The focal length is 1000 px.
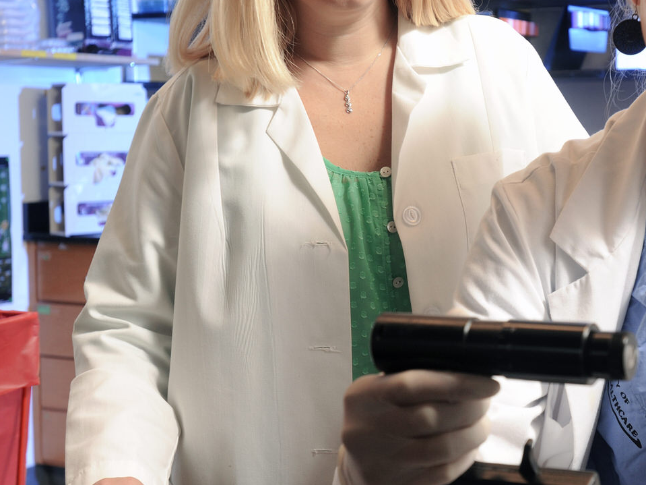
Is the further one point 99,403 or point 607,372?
point 99,403

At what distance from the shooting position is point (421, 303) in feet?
4.93

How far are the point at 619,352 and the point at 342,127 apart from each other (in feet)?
3.53

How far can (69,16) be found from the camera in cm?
468

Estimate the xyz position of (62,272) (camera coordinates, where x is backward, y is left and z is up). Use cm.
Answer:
(-459, 112, -13)

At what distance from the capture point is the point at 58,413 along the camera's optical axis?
14.6 ft

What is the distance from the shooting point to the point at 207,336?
1564 millimetres

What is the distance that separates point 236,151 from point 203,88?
124 millimetres

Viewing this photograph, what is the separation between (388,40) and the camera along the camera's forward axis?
172 cm

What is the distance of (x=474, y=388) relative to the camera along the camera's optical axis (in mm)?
792

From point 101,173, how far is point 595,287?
3.74 meters

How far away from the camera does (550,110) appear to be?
169cm

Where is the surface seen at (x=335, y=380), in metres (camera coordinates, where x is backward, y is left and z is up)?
(-1.54, -0.02, -0.21)

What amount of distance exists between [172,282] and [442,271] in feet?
1.41

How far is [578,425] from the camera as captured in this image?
3.92 feet

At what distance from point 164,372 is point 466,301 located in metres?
0.57

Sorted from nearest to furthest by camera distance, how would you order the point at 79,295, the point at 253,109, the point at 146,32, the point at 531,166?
the point at 531,166 → the point at 253,109 → the point at 79,295 → the point at 146,32

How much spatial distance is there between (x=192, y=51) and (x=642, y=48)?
0.75m

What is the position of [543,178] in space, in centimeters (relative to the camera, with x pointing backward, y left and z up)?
(-135, -30, 9)

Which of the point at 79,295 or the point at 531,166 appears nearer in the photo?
the point at 531,166

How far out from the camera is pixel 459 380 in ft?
2.62

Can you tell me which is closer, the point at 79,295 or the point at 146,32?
the point at 79,295

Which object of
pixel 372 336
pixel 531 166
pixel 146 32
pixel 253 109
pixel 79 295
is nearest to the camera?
pixel 372 336
